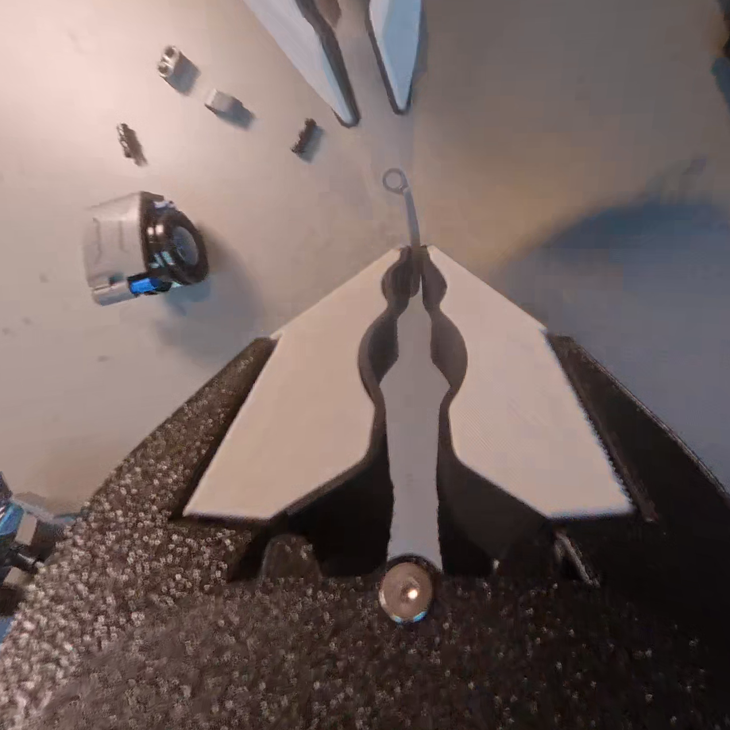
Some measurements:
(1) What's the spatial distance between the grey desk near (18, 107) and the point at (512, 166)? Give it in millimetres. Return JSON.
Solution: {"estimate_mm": 233}
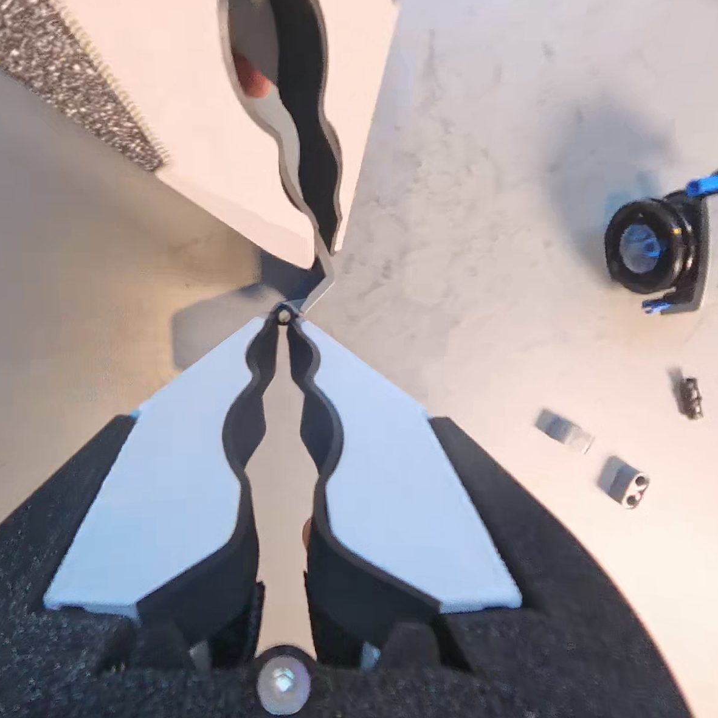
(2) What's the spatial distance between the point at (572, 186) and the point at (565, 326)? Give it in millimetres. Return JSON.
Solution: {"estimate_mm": 48}
